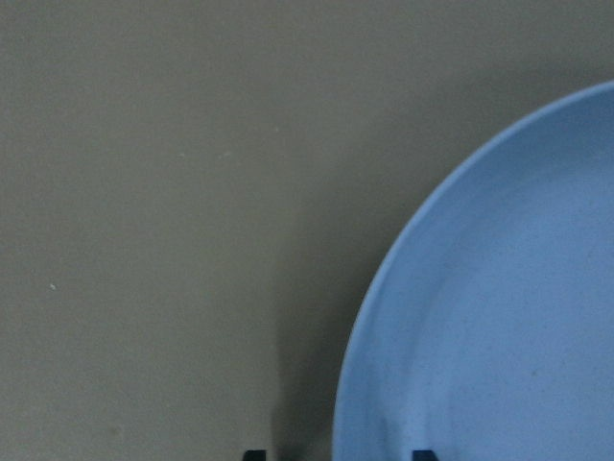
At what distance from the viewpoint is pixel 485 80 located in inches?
6.20

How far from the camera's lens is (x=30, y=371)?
0.150 metres

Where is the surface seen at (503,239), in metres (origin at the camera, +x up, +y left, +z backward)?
(-0.002, -0.068, -0.155)

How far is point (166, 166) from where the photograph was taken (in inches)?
5.96

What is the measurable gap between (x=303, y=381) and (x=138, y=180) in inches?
3.53

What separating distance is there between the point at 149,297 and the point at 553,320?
0.141 metres

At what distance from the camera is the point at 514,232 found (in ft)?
0.510

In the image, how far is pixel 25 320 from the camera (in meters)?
0.150

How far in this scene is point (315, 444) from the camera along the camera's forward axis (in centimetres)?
15.7

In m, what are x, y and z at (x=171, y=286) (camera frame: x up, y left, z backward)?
(-0.018, 0.047, -0.153)

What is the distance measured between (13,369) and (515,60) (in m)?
0.204

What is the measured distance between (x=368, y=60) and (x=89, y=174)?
10.3 cm

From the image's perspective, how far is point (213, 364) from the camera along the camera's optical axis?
154mm

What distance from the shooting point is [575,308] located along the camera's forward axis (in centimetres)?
15.8

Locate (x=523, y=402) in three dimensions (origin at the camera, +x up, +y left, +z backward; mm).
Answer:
(-60, -77, -158)

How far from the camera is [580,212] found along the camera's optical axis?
15.7 centimetres

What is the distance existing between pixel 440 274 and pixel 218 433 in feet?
0.309

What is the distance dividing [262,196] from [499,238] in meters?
0.083
